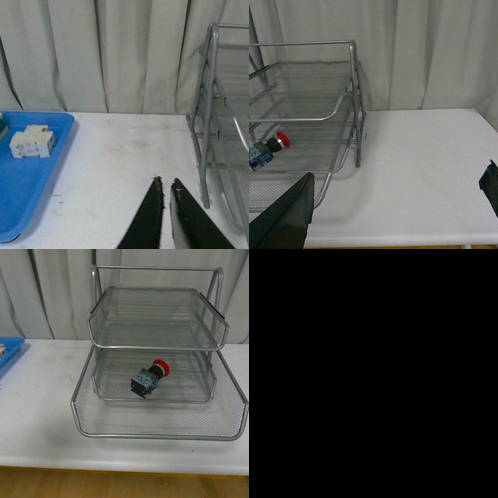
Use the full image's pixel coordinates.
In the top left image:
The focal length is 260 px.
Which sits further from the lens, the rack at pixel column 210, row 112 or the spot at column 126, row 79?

The spot at column 126, row 79 is further away.

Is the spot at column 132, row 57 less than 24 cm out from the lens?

No.

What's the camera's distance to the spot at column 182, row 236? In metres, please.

Its depth is about 0.078 m.

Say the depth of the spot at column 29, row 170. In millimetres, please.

Somewhere near 510 mm.

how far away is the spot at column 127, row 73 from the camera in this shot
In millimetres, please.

Estimated at 606 mm.

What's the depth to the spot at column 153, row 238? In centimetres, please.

6.8 cm from the camera.

